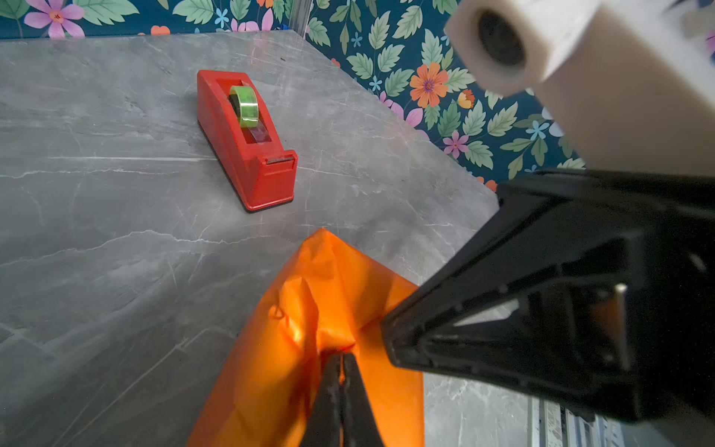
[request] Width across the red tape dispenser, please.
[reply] Approx. 7.5 centimetres.
